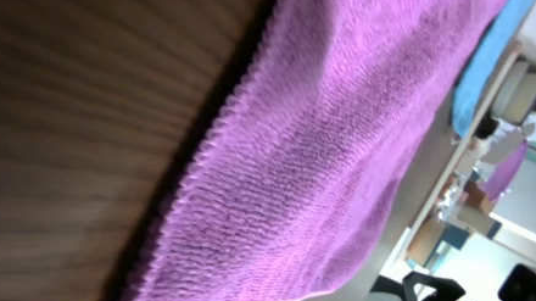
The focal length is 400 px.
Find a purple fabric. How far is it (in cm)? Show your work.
Pixel: (495, 187)
Opposite edges: (487, 195), (527, 147)
Span in pixels = √((527 - 487)² + (195 - 147)²) = 62 px
Real span ≈ 29.2 cm
Depth = focal length × real span / span in pixels = 400 × 29.2 / 62 = 188.4 cm
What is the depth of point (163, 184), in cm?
9.6
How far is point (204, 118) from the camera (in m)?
0.096
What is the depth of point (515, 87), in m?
1.239
